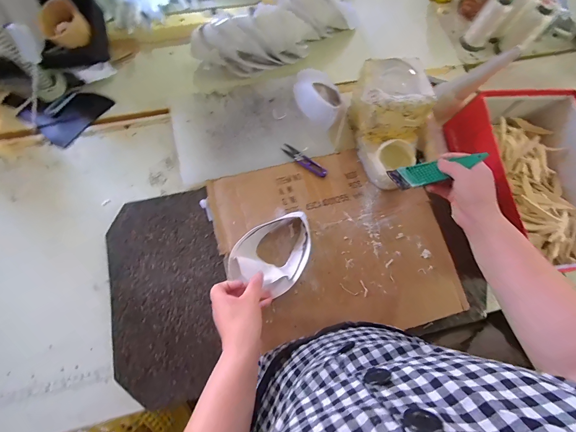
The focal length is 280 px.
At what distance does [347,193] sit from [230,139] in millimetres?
253

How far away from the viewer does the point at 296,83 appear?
0.586m

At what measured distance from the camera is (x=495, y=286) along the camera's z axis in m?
0.366

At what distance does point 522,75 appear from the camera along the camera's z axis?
0.679m

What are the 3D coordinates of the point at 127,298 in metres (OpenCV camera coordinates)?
(-0.269, 0.138, 0.463)

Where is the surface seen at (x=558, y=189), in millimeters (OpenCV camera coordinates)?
(521, -52, 531)

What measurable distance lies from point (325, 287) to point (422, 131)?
1.174 ft

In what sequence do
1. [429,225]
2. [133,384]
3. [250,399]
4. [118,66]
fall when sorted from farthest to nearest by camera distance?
1. [118,66]
2. [429,225]
3. [133,384]
4. [250,399]

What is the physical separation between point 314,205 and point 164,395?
1.268ft

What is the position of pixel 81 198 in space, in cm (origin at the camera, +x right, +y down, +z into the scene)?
(-40.0, -3.5, 53.5)

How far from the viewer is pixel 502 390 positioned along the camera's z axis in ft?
0.659

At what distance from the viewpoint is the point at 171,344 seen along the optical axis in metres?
0.445

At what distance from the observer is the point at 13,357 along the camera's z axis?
1.494ft

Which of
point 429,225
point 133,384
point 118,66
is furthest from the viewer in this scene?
point 118,66

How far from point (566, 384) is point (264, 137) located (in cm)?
51.3

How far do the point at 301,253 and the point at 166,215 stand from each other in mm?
256

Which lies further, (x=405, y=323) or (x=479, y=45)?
(x=479, y=45)

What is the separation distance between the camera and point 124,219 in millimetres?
491

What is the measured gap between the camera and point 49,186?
52.6 centimetres

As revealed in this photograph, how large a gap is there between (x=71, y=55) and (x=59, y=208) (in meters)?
0.300

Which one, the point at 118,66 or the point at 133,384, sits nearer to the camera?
the point at 133,384

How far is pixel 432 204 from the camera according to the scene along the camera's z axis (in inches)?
20.25

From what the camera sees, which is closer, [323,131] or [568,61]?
[323,131]
